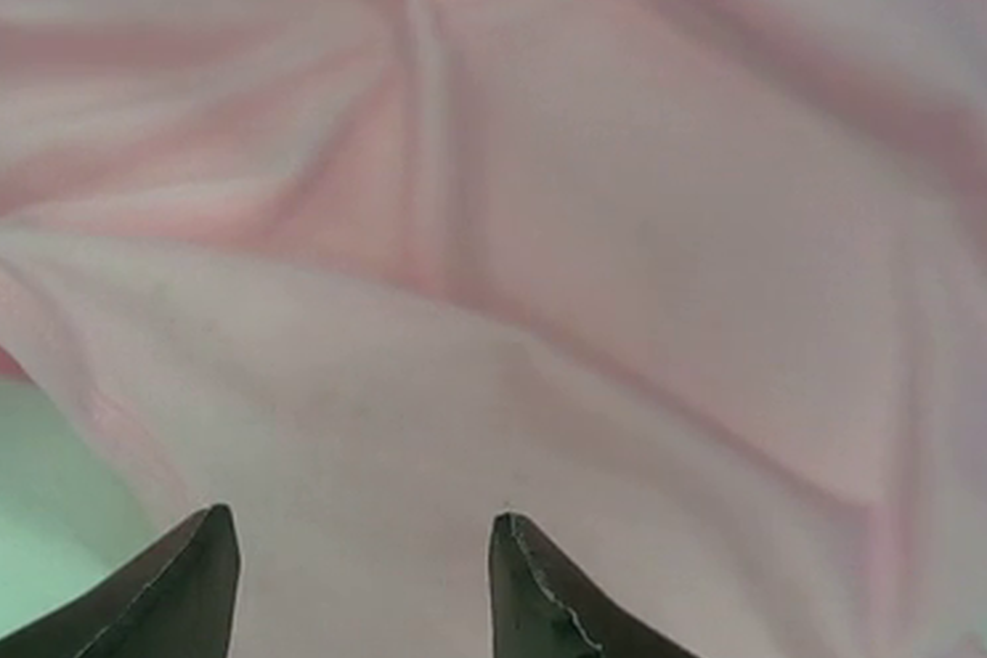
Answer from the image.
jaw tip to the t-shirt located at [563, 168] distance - 0.229 m.
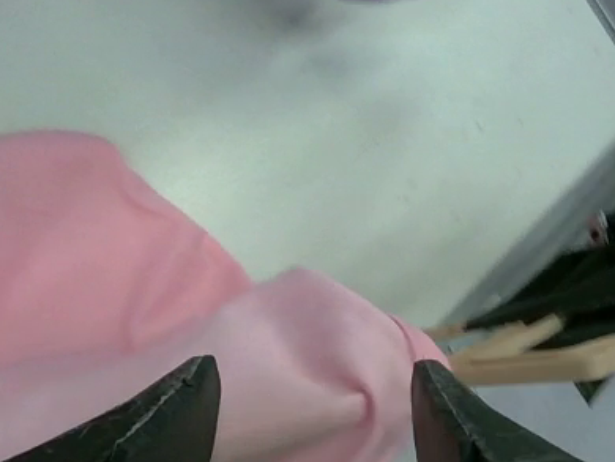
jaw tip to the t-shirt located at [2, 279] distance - 0.326 m.
